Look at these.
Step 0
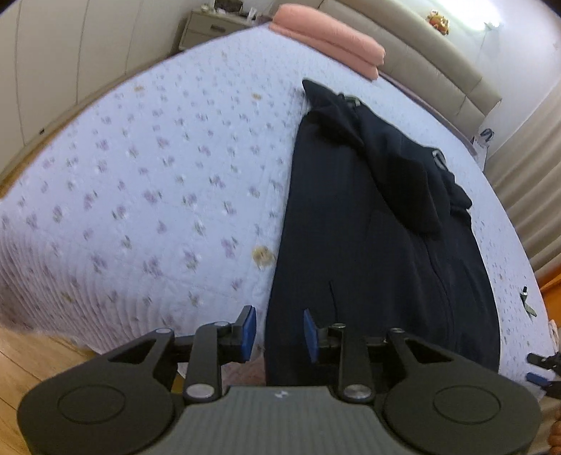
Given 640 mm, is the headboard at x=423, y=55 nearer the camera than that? no
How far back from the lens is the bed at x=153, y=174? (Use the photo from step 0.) 250 mm
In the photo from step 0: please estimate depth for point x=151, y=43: 1277 mm
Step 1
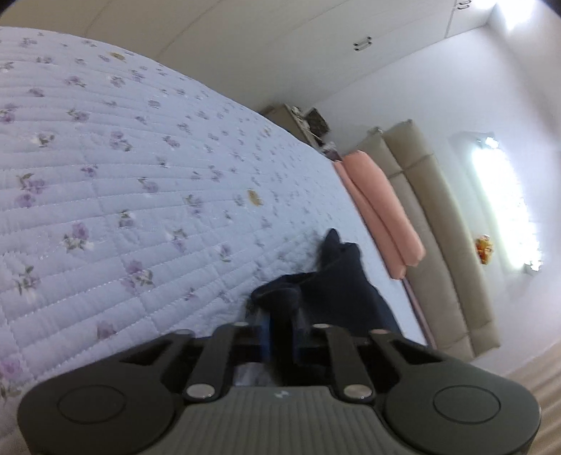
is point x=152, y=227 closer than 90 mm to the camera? no
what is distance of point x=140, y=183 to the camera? 148 mm
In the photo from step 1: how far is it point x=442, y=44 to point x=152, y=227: 2595 mm
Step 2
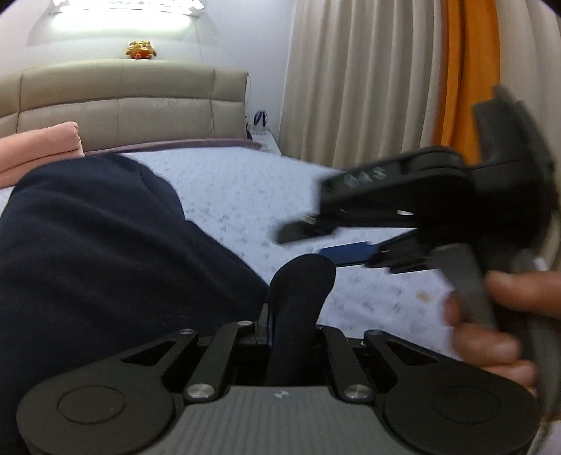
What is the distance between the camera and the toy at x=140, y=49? 1346 mm
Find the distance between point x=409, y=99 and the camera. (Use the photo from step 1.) 1795 mm
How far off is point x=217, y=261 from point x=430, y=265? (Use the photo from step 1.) 1878 mm
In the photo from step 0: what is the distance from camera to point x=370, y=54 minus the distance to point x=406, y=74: -493 mm
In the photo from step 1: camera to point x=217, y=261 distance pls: 179 mm
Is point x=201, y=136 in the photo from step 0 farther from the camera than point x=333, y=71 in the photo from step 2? no
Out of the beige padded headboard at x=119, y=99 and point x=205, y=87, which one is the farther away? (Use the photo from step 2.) point x=205, y=87
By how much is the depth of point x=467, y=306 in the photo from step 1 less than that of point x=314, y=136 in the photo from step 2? 510 mm
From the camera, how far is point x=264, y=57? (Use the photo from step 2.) 2070 mm
